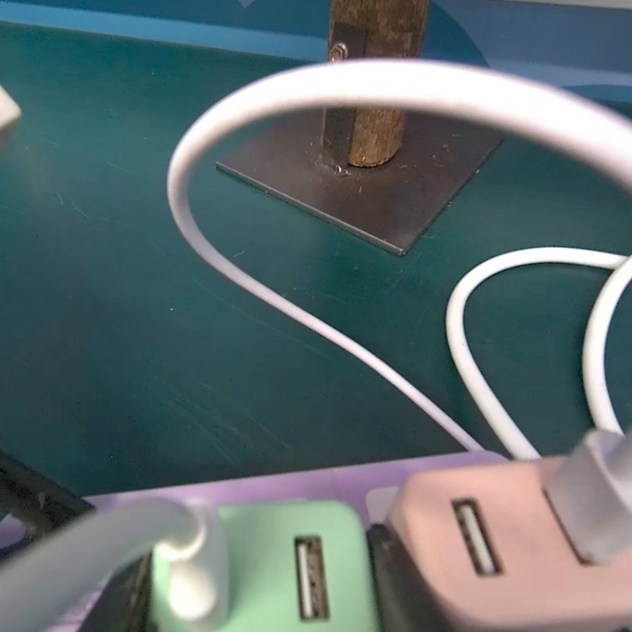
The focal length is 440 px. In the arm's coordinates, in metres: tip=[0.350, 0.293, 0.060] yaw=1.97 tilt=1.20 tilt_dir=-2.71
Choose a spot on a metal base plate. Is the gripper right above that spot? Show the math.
Metal base plate: pixel (359, 194)
Where the gripper would land: (277, 563)
Gap right in the image ≈ 0.052 m
Gap up in the image ≈ 0.201 m
Image right, in the arm's axes = (cos(yaw), sin(yaw)) = (cos(1.97), sin(1.97)) = (-0.389, 0.921)
Image up, in the arm's axes = (-sin(yaw), cos(yaw)) = (-0.921, -0.389)
Move = gap right × image right + gap up × image up = 0.052 × (-0.389, 0.921) + 0.201 × (-0.921, -0.389) = (-0.205, -0.030) m
Target = tip + move = (0.350, 0.293) + (-0.205, -0.030) = (0.145, 0.263) m
Distance to move = √((-0.205)² + (-0.030)²) = 0.207 m
Lined up (within 0.02 m)? 0.207 ≥ 0.02, so no
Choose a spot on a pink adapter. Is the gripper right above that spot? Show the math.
Pink adapter: pixel (516, 567)
Where the gripper would land: (277, 563)
Gap right in the image ≈ 0.043 m
Gap up in the image ≈ -0.004 m
Image right, in the arm's axes = (cos(yaw), sin(yaw)) = (cos(1.97), sin(1.97)) = (-0.389, 0.921)
Image up, in the arm's axes = (-sin(yaw), cos(yaw)) = (-0.921, -0.389)
Move = gap right × image right + gap up × image up = 0.043 × (-0.389, 0.921) + (-0.004) × (-0.921, -0.389) = (-0.013, 0.041) m
Target = tip + move = (0.350, 0.293) + (-0.013, 0.041) = (0.337, 0.334) m
Distance to move = √((-0.013)² + 0.041²) = 0.043 m
Lined up (within 0.02 m)? 0.043 ≥ 0.02, so no
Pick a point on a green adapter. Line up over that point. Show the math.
Green adapter: pixel (278, 606)
Where the gripper would land: (277, 563)
Gap right in the image ≈ 0.000 m
Gap up in the image ≈ -0.010 m
Image right, in the arm's axes = (cos(yaw), sin(yaw)) = (cos(1.97), sin(1.97)) = (-0.389, 0.921)
Image up, in the arm's axes = (-sin(yaw), cos(yaw)) = (-0.921, -0.389)
Move = gap right × image right + gap up × image up = 0.000 × (-0.389, 0.921) + (-0.010) × (-0.921, -0.389) = (0.009, 0.004) m
Target = tip + move = (0.350, 0.293) + (0.009, 0.004) = (0.359, 0.297) m
Distance to move = √(0.009² + 0.004²) = 0.010 m
Lined up before moving (within 0.02 m)? 0.010 < 0.02, so yes
